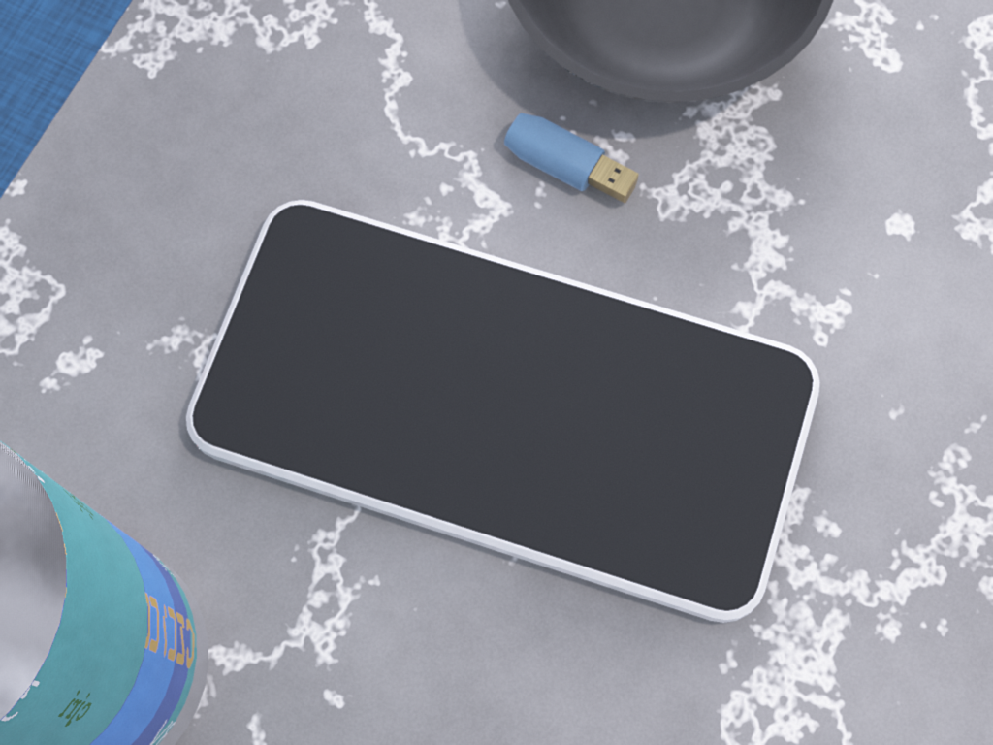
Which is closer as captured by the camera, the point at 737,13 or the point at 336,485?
the point at 336,485

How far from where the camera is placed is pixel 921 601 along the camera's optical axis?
0.363 metres

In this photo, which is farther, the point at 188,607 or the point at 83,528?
the point at 188,607

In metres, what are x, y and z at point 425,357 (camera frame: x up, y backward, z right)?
(0.004, -0.376, -0.019)

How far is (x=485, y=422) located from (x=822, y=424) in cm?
9.2

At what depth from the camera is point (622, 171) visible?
392 millimetres

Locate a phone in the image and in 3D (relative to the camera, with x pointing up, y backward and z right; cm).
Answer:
(509, 408), at (-1.0, -37.1, 0.3)

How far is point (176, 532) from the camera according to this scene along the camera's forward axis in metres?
0.371

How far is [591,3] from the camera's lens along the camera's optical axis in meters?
0.414

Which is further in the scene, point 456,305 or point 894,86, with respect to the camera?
point 894,86

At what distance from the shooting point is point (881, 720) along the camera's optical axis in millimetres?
354

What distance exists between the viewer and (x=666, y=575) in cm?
35.8

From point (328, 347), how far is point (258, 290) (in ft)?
0.085

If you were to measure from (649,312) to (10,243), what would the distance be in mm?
181

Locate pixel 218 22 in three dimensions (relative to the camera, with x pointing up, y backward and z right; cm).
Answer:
(10.4, -41.7, -8.3)

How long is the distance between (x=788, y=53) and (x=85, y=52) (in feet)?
0.672

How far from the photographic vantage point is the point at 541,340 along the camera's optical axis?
377 millimetres

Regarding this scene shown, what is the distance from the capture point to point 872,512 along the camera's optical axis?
37.0 centimetres
